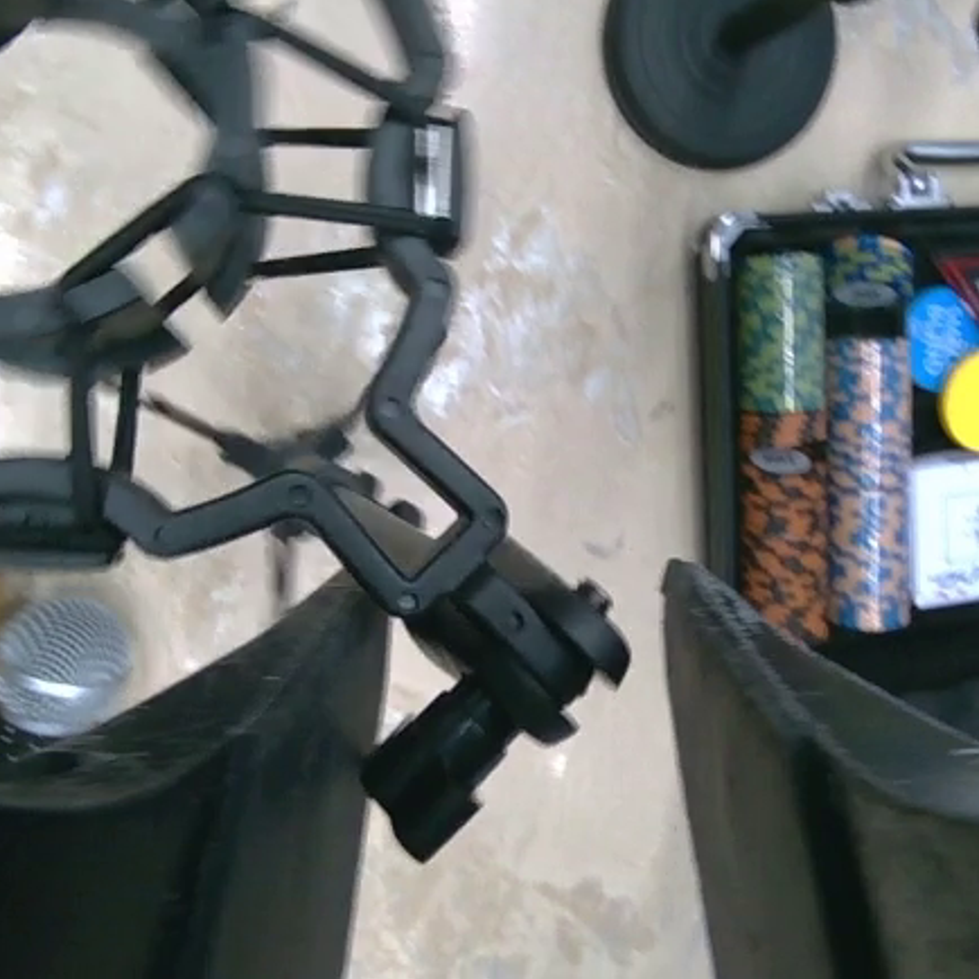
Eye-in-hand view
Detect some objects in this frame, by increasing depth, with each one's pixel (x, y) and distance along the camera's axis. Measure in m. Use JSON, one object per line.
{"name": "poker chip", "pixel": [779, 301], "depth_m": 0.420}
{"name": "poker chip", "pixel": [783, 556], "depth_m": 0.439}
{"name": "poker chip", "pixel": [851, 294], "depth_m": 0.448}

